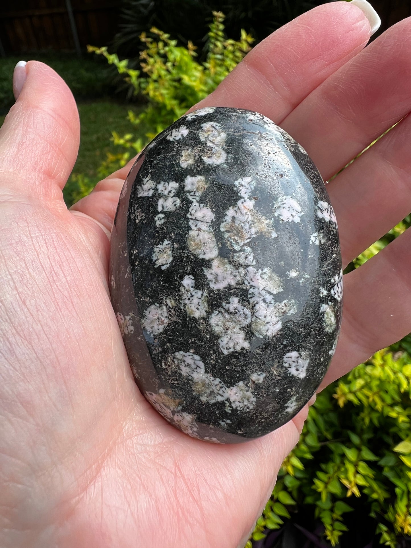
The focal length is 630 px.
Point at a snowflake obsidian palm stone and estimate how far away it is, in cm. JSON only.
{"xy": [225, 274], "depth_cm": 13.3}
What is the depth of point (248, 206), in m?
0.135
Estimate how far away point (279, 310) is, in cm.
13.4
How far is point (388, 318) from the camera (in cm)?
16.6
